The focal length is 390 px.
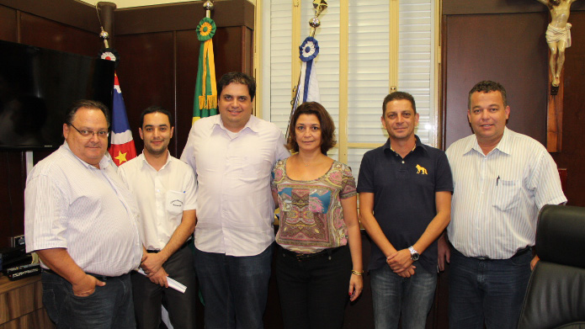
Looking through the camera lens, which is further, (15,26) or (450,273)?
(15,26)

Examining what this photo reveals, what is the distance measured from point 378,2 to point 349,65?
1.79 ft

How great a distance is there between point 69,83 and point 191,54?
958mm

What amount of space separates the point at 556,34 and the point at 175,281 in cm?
274

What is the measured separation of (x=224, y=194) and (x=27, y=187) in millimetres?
850

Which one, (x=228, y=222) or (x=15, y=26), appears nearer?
(x=228, y=222)

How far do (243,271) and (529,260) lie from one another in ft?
4.69

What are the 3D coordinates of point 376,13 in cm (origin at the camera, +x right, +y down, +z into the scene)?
(69, -123, 322)

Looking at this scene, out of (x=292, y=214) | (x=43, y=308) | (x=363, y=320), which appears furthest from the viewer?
(x=363, y=320)

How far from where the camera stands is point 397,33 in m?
3.16

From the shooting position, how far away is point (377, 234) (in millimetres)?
1897

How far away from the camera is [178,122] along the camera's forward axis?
3.27 m

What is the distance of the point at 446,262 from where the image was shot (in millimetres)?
2385

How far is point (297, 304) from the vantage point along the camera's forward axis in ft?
6.12

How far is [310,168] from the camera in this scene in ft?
6.29

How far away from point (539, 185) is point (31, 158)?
118 inches

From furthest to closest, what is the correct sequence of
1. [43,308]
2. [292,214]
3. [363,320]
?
[363,320] → [43,308] → [292,214]

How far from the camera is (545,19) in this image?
104 inches

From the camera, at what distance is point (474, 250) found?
75.4 inches

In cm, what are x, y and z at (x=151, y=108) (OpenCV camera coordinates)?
(-78, -31, 219)

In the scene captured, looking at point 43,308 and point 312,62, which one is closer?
point 43,308

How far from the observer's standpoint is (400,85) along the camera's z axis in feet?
10.5

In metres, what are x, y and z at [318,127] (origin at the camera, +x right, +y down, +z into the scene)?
(0.13, -0.18, 1.91)
